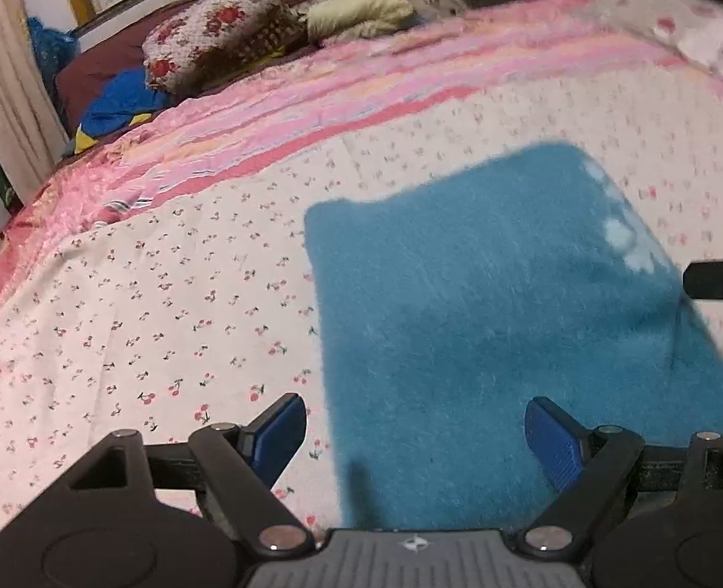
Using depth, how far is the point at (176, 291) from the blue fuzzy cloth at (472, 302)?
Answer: about 0.332 m
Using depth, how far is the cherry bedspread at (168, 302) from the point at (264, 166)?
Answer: about 0.251 m
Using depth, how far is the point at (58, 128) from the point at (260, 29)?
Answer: about 1.137 m
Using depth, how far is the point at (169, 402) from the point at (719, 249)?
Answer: about 0.455 m
